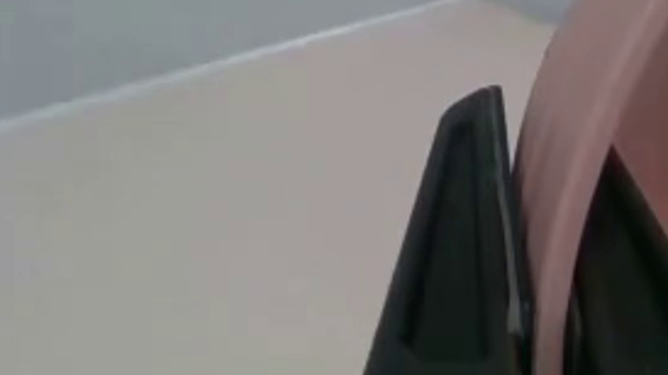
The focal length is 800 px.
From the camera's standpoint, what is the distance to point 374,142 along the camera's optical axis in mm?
688

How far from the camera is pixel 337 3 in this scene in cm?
86.8

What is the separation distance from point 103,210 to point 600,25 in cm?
55.0

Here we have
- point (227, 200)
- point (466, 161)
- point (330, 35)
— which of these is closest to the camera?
point (466, 161)

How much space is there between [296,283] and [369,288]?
4.7cm

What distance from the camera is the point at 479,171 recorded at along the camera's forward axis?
0.096m

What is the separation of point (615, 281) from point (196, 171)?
583 mm

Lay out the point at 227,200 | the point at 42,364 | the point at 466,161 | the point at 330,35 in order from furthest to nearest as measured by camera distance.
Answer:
1. the point at 330,35
2. the point at 227,200
3. the point at 42,364
4. the point at 466,161

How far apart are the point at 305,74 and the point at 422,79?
0.385ft

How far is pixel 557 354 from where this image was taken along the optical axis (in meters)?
0.079

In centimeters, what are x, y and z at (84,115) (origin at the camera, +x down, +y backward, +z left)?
(-6.3, -72.5, 21.2)

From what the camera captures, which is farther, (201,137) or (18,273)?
(201,137)

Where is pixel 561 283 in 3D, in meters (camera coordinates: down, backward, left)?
(0.010, -0.078, -0.023)

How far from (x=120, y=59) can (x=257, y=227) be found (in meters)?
0.254

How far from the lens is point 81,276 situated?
534 mm

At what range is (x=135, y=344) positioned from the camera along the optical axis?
1.566 feet

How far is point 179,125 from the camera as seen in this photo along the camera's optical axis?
71.6 cm

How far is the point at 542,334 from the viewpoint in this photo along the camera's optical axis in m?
0.079

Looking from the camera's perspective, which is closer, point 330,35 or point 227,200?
point 227,200

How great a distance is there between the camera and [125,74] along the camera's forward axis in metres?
0.750

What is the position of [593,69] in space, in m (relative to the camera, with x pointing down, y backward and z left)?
(-0.012, -0.080, -0.027)

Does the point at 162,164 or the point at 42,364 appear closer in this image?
the point at 42,364
